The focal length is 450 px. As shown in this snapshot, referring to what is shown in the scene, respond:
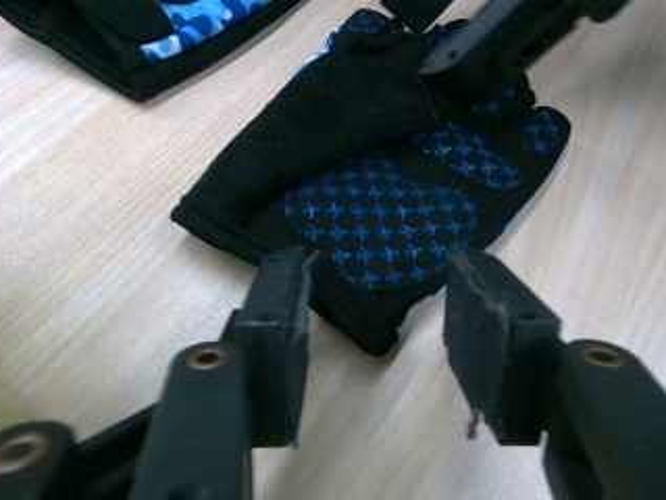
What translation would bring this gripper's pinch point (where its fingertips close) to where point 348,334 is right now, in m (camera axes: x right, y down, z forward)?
(-0.008, 0.014, 0.001)

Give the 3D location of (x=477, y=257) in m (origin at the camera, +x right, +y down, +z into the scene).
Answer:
(0.029, 0.001, 0.089)

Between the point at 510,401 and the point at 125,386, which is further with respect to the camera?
the point at 125,386

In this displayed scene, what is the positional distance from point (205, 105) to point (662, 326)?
0.156m

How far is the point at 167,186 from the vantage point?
138 mm

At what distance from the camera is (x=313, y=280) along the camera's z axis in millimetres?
114

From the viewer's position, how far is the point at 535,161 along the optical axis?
137 millimetres

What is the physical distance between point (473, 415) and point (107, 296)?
100 millimetres

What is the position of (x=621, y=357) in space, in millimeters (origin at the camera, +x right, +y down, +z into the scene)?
(42, 16, 64)

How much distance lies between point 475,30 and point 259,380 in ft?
0.365

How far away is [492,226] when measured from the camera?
0.413ft

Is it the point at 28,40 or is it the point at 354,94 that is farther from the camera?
the point at 28,40

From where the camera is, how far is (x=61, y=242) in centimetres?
12.8

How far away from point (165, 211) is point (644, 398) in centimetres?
12.2

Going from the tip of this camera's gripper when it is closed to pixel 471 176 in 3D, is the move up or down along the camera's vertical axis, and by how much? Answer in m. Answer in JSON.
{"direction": "up", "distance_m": 0.029}

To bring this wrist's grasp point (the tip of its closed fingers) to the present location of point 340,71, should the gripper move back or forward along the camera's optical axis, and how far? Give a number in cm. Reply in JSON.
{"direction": "forward", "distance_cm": 2.7}

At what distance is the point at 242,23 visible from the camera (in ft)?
0.531

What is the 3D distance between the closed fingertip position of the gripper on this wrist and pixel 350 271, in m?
0.009

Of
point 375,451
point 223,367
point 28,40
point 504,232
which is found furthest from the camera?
point 28,40

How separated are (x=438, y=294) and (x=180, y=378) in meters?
0.080

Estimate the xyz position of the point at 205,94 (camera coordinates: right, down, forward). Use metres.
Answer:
(-0.044, -0.053, 0.155)

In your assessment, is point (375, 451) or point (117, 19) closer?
point (375, 451)

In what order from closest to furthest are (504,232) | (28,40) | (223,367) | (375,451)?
(223,367), (375,451), (504,232), (28,40)

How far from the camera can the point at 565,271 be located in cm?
13.1

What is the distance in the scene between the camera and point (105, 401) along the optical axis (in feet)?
0.363

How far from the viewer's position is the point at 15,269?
0.124 meters

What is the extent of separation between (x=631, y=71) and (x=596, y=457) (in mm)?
169
